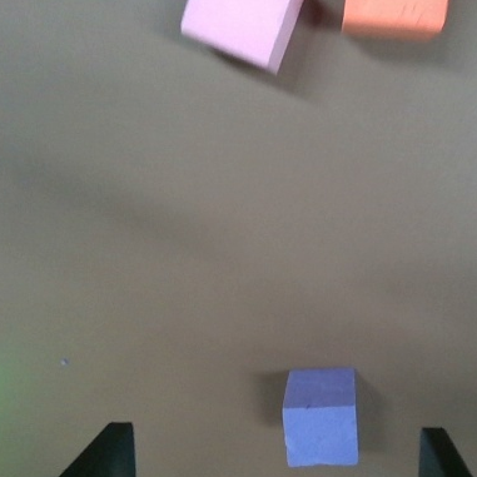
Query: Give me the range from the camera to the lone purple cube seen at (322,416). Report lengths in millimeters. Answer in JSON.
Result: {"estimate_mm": 389}
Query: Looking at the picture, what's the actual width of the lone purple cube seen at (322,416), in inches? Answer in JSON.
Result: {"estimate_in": 2.3}
